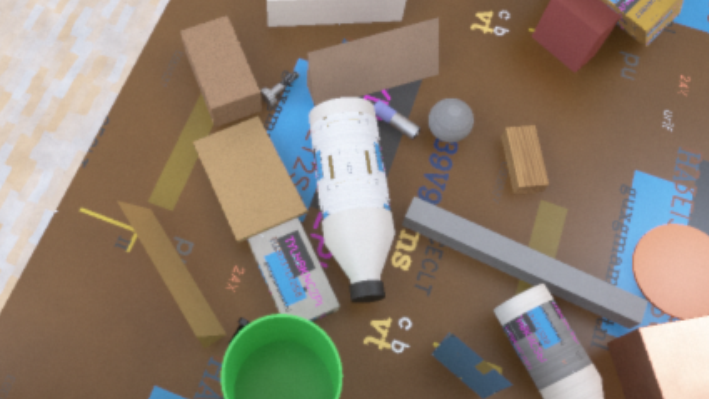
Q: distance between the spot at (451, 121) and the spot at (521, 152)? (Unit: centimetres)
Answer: 7.5
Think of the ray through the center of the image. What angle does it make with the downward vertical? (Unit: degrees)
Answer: 21
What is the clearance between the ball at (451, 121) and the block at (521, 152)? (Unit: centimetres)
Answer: 3.2
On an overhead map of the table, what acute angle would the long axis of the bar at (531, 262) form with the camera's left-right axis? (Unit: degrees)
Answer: 24
